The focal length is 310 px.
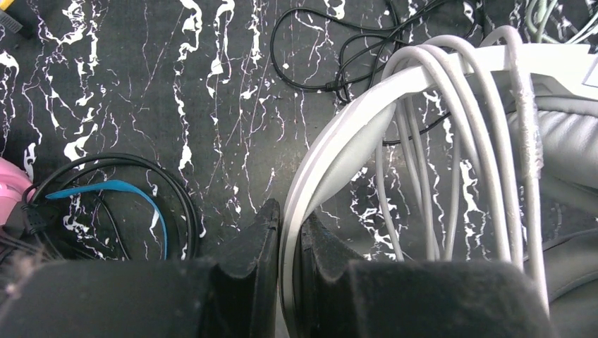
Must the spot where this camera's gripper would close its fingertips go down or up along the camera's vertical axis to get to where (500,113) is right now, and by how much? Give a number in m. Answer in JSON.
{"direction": "up", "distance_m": 0.037}

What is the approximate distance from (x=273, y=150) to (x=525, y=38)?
327 millimetres

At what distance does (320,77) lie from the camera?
35.2cm

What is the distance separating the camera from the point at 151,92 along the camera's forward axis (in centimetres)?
35.0

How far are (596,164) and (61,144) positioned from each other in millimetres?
442

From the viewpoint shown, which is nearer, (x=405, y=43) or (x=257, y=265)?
(x=257, y=265)

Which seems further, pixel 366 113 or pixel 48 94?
pixel 48 94

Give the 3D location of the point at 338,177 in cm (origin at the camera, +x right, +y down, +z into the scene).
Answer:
(1.7, 0.2, 11.6)

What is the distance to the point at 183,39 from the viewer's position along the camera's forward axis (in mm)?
355

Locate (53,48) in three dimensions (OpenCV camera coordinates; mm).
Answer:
(-281, -144, 353)

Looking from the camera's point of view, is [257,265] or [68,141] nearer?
[257,265]

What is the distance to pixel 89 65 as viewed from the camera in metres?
0.352

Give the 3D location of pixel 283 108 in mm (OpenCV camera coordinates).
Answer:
(-11, -72, 350)

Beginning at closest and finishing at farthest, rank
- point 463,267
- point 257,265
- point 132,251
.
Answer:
point 463,267 < point 257,265 < point 132,251

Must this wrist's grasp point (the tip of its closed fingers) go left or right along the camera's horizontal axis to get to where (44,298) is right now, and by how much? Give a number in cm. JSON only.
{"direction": "left", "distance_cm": 2.4}

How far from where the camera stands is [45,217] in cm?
30.4

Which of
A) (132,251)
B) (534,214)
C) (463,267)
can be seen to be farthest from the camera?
(132,251)

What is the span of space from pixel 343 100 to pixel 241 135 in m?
0.122

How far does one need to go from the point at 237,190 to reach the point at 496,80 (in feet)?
0.902

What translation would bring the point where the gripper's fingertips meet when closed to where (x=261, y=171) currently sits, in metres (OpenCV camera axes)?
(-0.034, -0.018, 0.195)

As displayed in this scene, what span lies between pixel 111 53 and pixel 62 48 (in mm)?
58

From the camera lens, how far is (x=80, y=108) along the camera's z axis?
1.142 feet

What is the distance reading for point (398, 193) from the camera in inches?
13.54

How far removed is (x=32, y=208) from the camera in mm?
281

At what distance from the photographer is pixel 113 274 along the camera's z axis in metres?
0.033

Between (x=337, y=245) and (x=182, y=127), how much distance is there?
30.1 cm

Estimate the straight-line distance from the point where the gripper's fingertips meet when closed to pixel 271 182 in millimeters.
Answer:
196
